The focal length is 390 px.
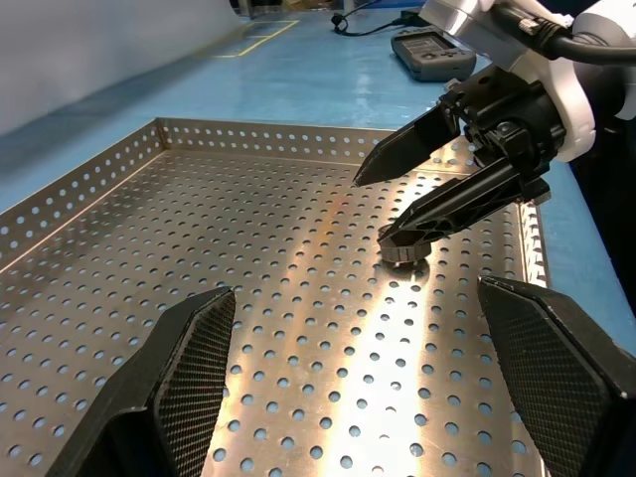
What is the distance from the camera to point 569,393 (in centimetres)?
6.7

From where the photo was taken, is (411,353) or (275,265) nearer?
(411,353)

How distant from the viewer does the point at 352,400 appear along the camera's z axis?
0.208 m

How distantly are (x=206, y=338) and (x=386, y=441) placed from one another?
146 mm

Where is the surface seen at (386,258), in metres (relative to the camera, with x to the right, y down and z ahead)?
(0.050, 0.010, 0.276)

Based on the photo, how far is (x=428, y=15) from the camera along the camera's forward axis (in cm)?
17.9

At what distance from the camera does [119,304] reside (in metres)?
0.272

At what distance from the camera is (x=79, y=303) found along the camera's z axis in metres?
0.275

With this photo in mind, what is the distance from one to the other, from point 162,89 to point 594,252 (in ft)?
2.238

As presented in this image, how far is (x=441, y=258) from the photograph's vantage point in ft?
0.922

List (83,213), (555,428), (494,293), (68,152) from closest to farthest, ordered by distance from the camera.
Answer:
(555,428) < (494,293) < (83,213) < (68,152)

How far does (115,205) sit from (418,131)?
11.56 inches

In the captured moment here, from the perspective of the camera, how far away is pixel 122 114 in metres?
0.598

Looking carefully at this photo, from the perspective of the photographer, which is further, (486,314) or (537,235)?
(537,235)

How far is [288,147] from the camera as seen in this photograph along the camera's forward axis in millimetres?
418

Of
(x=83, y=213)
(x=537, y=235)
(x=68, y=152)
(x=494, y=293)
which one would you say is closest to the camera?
(x=494, y=293)

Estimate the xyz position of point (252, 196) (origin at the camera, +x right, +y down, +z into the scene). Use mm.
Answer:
(-59, -46, 369)

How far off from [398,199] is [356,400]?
195mm

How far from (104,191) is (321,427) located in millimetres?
328

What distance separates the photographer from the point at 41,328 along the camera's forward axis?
10.22 inches

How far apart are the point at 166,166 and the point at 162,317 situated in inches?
15.50

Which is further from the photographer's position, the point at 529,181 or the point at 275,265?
the point at 275,265

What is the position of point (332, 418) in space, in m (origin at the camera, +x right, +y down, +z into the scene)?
(0.009, 0.090, 0.201)
